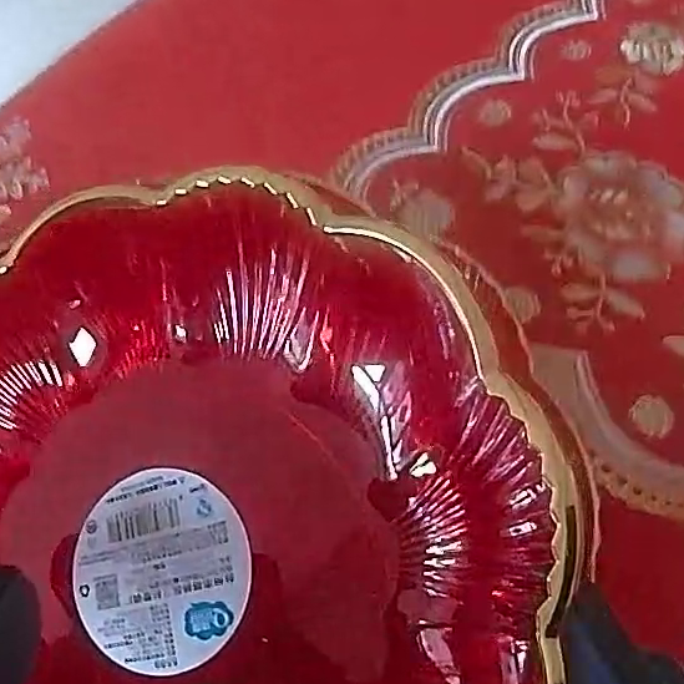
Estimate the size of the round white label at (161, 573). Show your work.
Real span ≈ 4.4 cm
Endpoints: (161, 467), (161, 677)
Span in pixels = 677 - 467 = 210 px
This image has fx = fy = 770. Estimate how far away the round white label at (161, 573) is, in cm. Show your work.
Distance from the camera = focal length * real span / span in pixels = 770 * 4.4 / 210 = 16.1 cm
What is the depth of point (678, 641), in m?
0.157
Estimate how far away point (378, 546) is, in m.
0.141
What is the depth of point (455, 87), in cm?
25.4
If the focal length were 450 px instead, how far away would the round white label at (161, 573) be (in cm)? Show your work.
Distance from the camera = focal length * real span / span in pixels = 450 * 4.4 / 210 = 9.4 cm
